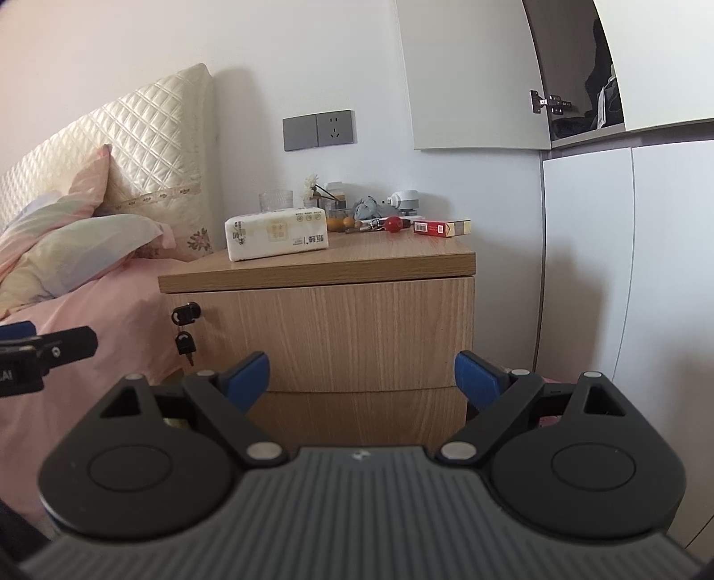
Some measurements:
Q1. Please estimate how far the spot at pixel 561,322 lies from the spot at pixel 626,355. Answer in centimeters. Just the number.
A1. 26.4

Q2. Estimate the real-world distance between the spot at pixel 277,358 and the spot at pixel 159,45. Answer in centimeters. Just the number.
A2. 101.7

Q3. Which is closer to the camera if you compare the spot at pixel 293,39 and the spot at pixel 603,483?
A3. spot at pixel 603,483

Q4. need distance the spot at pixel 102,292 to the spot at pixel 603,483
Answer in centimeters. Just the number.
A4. 59.1

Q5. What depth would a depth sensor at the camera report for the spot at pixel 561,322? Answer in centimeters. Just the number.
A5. 68.3

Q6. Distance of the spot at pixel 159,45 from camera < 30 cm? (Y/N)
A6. N

